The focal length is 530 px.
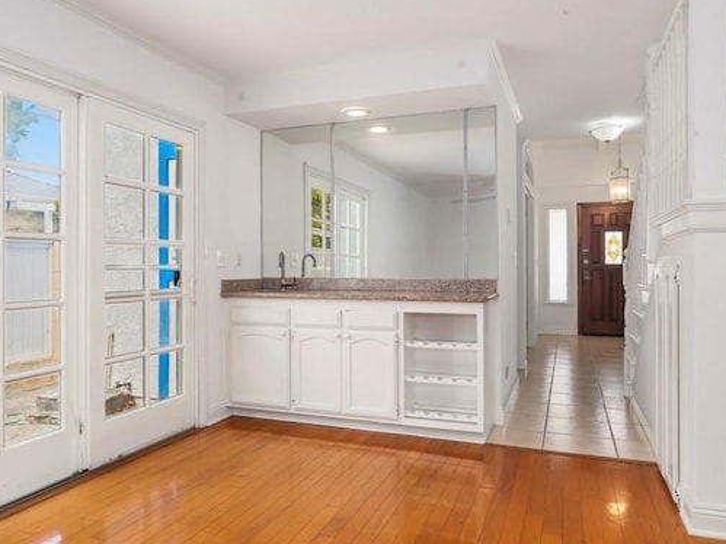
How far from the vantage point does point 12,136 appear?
238 cm

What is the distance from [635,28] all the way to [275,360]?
3051 millimetres

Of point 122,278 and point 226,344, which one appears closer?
point 122,278

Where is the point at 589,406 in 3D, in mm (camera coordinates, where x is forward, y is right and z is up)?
(4103, 1724, -1023)

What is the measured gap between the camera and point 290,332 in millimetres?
3643

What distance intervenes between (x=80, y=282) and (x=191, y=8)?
1546 mm

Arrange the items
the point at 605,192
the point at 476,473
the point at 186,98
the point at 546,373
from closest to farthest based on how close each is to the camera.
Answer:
the point at 476,473, the point at 186,98, the point at 546,373, the point at 605,192

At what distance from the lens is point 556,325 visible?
321 inches

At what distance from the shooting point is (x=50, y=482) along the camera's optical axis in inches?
101

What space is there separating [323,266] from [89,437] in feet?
6.61

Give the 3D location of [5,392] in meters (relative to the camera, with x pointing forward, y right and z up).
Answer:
(2.36, -1.62, -0.54)

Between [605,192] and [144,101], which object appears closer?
[144,101]

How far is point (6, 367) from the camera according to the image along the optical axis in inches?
92.7

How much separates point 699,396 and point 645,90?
2737 millimetres

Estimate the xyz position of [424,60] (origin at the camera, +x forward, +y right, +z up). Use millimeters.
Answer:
(3341, 383, 1338)

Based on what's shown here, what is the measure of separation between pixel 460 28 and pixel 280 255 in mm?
2133

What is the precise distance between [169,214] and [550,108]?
338 centimetres

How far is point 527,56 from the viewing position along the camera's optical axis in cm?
348

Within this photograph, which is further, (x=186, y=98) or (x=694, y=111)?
(x=186, y=98)

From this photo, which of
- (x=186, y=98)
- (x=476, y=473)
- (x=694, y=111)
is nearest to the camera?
(x=694, y=111)

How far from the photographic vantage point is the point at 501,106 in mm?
3820

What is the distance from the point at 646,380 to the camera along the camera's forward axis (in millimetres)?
3626

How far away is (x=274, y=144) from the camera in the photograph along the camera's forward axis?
14.1 feet
